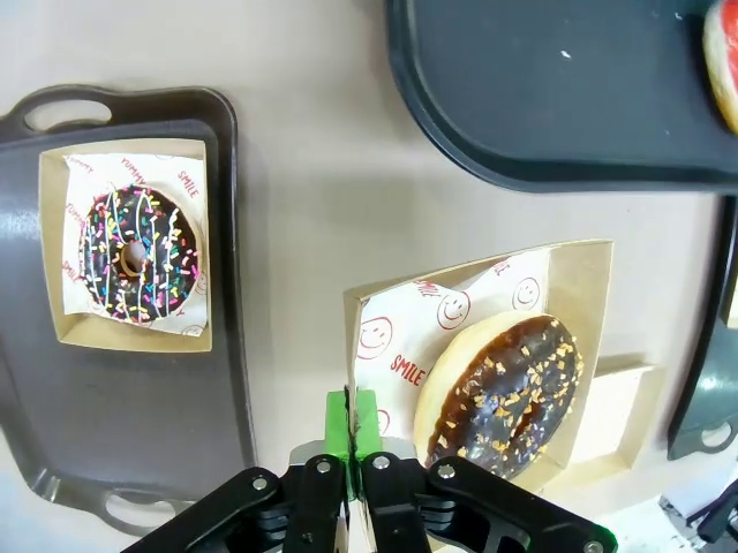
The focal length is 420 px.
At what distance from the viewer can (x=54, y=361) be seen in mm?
306

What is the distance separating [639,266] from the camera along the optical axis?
1.148ft

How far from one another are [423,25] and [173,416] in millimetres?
375

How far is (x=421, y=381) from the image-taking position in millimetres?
169

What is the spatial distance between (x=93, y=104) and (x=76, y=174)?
55 millimetres

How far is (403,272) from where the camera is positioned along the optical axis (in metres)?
0.32

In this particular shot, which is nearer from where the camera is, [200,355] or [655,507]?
[200,355]

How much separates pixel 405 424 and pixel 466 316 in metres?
0.05

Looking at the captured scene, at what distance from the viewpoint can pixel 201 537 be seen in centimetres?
7.2

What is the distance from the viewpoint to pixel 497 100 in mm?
278

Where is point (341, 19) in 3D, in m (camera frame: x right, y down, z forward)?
(-0.014, -0.194, 0.263)

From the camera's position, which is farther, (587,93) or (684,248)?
(684,248)

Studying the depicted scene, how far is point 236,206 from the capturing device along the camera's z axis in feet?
0.93

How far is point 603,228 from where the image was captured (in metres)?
0.33

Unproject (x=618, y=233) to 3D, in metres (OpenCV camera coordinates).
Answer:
(0.239, -0.048, 0.337)

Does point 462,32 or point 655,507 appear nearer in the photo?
point 462,32

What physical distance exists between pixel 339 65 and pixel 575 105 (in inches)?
7.48
